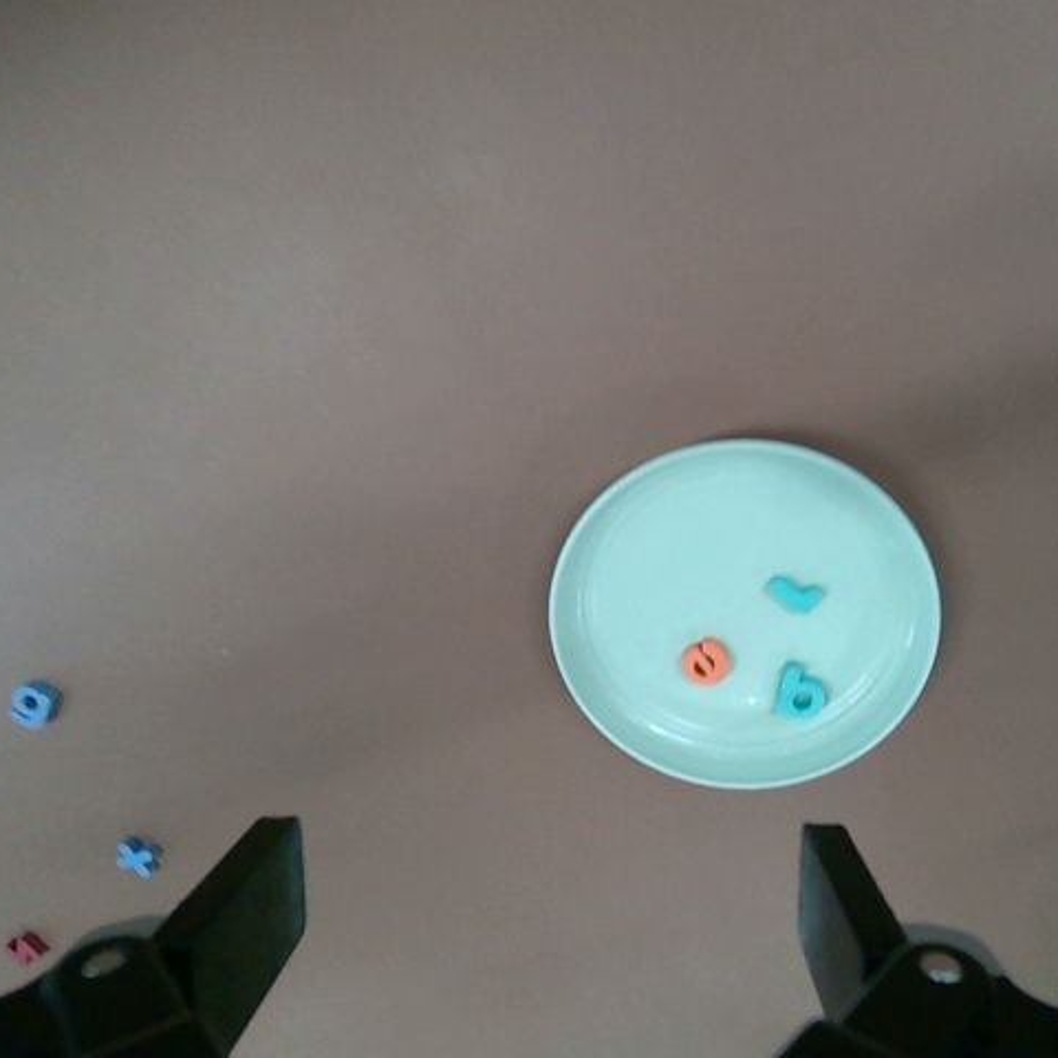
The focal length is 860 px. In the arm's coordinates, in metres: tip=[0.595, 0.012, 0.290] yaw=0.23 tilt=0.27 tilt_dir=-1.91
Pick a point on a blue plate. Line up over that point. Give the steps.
Blue plate: at (666, 567)
Where the gripper would land: (670, 462)
Error right in the picture ≈ -0.002 m
Error up in the picture ≈ -0.060 m
Picture right, in the arm's axes = (cos(yaw), sin(yaw)) = (cos(0.23), sin(0.23)) = (0.974, 0.228)
Picture up, in the arm's axes = (-sin(yaw), cos(yaw)) = (-0.228, 0.974)
Move = error right * picture right + error up * picture up = -0.002 * (0.974, 0.228) + (-0.060) * (-0.228, 0.974) = (0.012, -0.059) m
Goal = tip + move = (0.595, 0.012) + (0.012, -0.059) = (0.607, -0.047) m
Distance to move = sqrt(0.012^2 + (-0.059)^2) = 0.060 m
Lined up already (within 0.02 m)? 0.060 >= 0.02, so no
